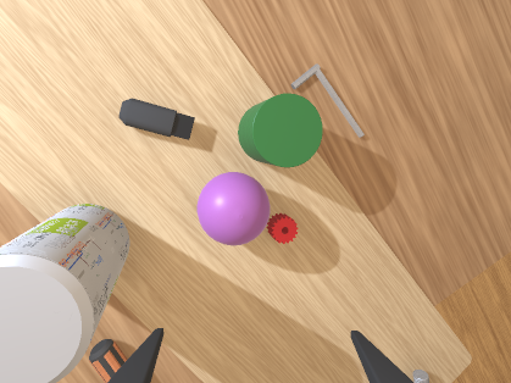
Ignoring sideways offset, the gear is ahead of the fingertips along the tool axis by 13.5 cm.
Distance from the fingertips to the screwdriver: 17.8 cm.
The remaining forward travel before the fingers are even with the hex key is 17.7 cm.
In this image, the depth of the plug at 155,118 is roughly 24.2 cm.
